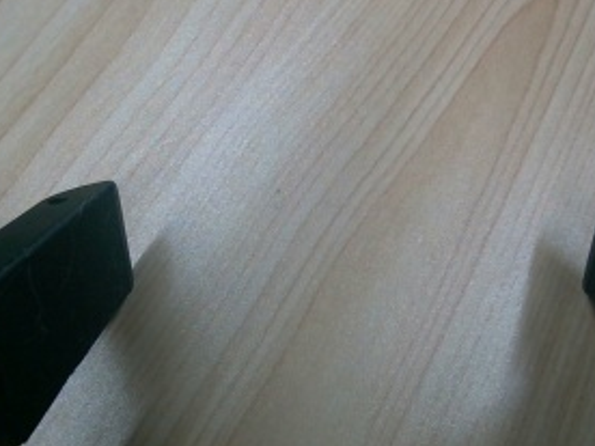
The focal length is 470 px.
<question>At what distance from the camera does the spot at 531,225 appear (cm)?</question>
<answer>about 9.8 centimeters</answer>
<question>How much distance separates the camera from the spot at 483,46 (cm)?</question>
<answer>about 11.5 centimeters</answer>
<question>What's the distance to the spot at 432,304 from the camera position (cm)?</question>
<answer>about 9.3 centimeters</answer>
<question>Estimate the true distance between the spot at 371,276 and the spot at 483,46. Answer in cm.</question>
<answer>about 6.7 centimeters</answer>
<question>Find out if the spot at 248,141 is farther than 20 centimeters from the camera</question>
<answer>no</answer>
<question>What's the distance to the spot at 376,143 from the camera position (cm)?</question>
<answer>about 10.7 centimeters</answer>
